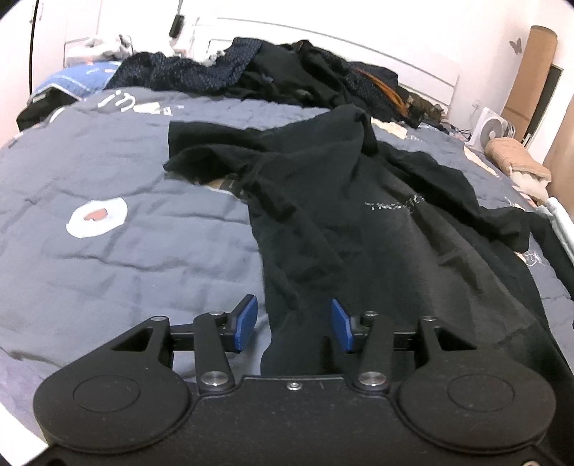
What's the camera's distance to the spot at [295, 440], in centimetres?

4.1 centimetres.

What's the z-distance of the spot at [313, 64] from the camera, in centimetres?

Close to 70.5 centimetres.

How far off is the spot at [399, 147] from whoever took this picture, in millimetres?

Roughly 666 millimetres.

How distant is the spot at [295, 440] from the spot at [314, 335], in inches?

About 5.0 inches, straight-line.

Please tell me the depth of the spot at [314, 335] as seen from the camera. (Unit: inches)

6.5 inches, roughly.

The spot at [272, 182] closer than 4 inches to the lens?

nope

